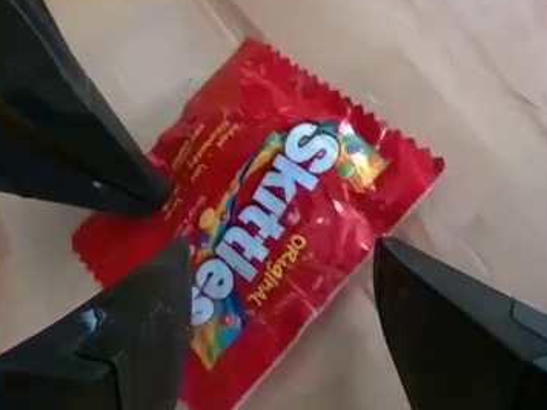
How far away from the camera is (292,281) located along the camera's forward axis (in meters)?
0.13

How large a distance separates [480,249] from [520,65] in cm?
4.7

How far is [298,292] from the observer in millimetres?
125

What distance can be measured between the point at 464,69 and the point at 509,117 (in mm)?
17

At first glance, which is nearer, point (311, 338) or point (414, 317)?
point (414, 317)

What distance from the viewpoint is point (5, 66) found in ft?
0.34

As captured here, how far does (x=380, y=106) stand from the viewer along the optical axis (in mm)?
132

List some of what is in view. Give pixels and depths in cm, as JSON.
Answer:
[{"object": "red packet", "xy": [258, 228], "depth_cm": 13.2}]

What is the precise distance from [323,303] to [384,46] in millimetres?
71

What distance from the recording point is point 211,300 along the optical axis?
13.2 cm

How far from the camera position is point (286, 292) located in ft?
0.41

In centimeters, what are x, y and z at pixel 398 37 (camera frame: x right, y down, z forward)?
(3.4, -4.6, 13.6)

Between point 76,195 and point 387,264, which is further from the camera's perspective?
point 76,195

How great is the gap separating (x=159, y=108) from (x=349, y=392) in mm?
97

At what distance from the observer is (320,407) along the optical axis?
0.390ft

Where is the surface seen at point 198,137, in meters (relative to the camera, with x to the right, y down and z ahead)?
(-0.022, -0.020, 0.144)

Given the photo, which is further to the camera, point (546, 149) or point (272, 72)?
point (272, 72)

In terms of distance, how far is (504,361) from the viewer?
0.221 ft
